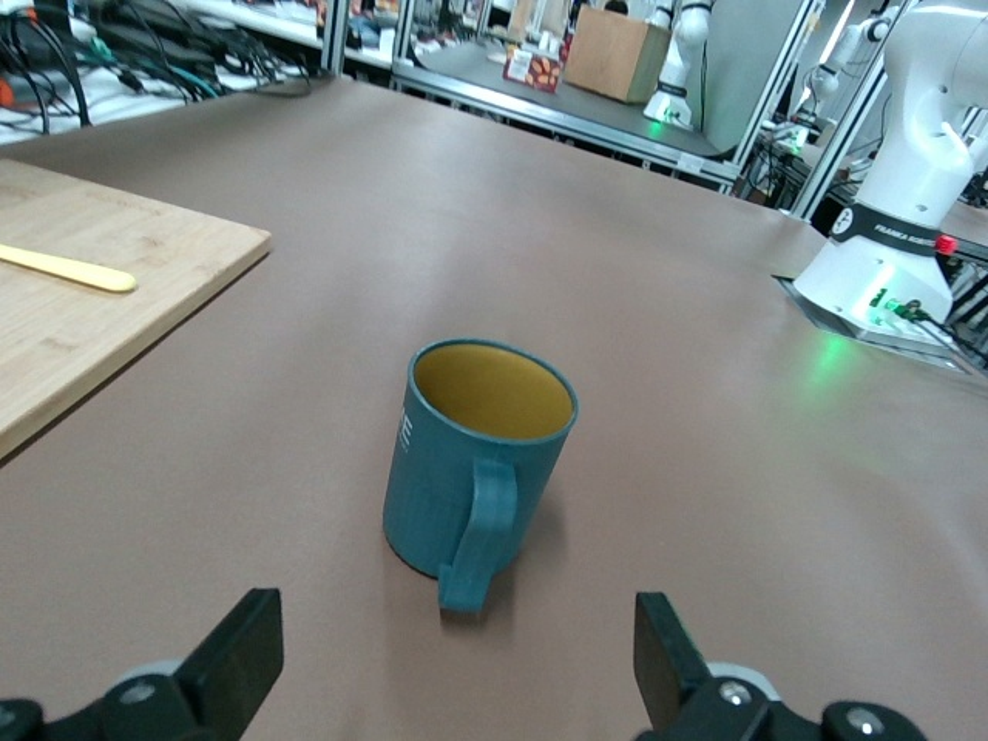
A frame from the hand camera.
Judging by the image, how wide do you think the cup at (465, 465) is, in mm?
Approximately 73 mm.
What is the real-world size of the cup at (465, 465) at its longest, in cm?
Maybe 12.0 cm.
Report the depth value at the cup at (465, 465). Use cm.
It's roughly 25.3 cm from the lens.
